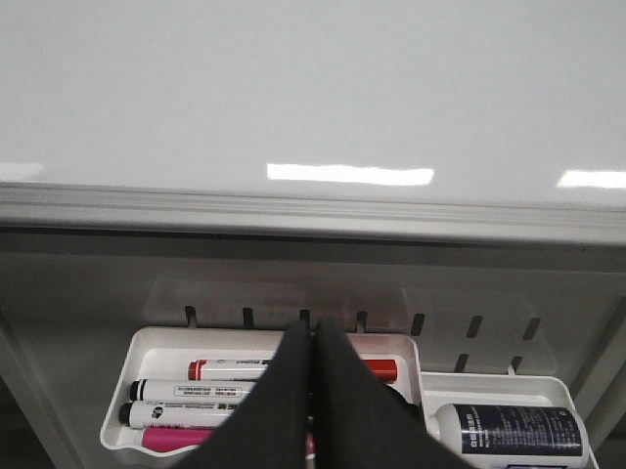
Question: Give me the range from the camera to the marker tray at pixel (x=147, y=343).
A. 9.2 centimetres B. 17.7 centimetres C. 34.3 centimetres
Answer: C

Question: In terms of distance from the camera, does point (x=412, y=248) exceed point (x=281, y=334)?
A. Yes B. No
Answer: B

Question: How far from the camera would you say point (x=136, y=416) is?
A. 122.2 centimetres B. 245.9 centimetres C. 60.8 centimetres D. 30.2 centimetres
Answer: D

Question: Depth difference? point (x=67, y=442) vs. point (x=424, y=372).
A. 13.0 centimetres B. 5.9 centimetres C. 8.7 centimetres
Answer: C

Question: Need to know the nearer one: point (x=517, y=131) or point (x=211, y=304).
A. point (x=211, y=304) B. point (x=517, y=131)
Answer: B

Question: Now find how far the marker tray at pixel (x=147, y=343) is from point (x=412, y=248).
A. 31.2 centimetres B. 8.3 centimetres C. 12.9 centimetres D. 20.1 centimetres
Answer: D

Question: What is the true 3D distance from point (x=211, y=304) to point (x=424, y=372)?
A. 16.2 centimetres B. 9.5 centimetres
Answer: A

